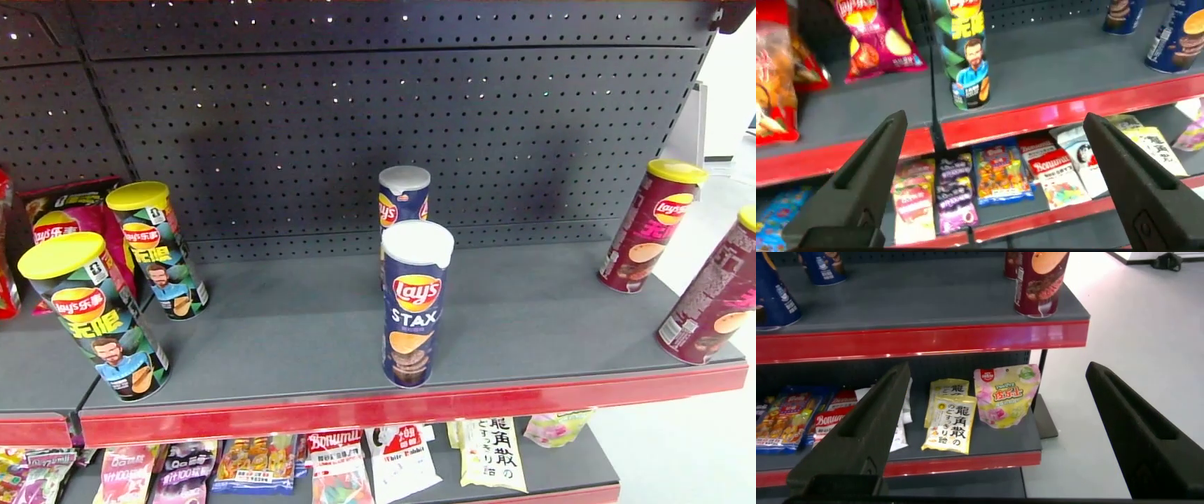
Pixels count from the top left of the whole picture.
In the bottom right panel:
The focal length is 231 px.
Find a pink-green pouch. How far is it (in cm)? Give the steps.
Pixel: (1006, 395)
Endpoints: (977, 400), (1036, 394)
Apparent size = sqrt((1036 - 977)^2 + (400 - 394)^2) = 59 px
Real size ≈ 16.4 cm
Depth = focal length * real size / apparent size = 231 * 16.4 / 59 = 64.2 cm
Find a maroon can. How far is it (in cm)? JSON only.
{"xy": [1040, 280], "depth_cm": 29.5}
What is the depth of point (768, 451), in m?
0.638
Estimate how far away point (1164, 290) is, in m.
2.333
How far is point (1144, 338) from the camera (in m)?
1.827
